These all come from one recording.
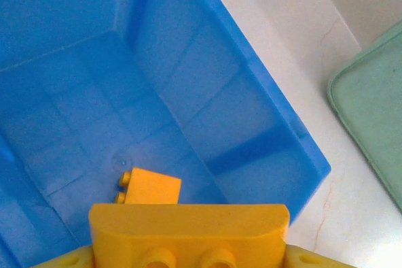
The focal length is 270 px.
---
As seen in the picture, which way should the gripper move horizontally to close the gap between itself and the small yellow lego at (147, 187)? Left.
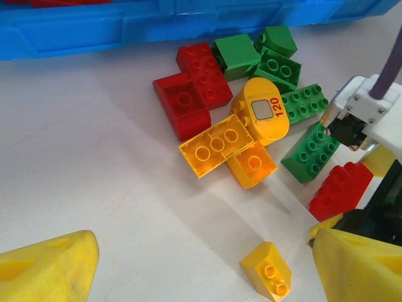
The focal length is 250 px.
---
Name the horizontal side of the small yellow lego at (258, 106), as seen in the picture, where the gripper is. Left.
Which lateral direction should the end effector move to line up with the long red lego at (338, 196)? Right.
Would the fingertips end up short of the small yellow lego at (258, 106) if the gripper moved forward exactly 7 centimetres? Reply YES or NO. YES.
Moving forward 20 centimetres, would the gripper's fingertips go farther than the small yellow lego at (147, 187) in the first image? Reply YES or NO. YES.
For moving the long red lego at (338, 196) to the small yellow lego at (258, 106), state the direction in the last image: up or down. Up.
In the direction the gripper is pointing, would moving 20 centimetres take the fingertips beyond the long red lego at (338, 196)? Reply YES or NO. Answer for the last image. YES.
